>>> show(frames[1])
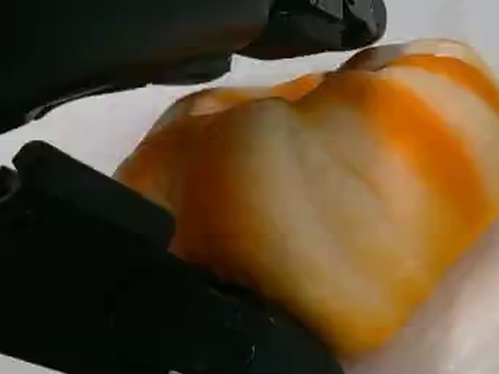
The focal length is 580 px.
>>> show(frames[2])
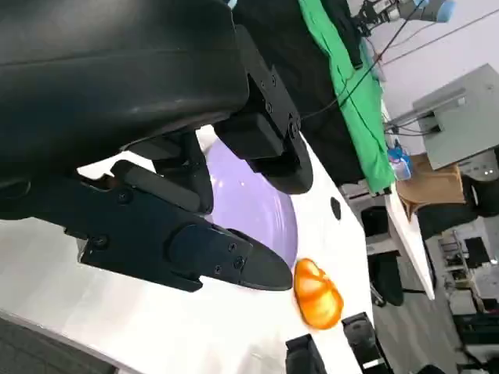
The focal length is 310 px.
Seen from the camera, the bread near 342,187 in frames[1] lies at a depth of 0.119 m.
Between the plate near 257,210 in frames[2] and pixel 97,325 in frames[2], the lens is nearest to pixel 97,325 in frames[2].
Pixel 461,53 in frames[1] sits 0.140 m from the camera.
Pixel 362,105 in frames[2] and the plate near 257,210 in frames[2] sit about 0.673 m from each other.
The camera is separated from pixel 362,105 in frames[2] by 0.943 m.
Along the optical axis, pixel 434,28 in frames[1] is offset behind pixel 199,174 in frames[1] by 0.081 m.
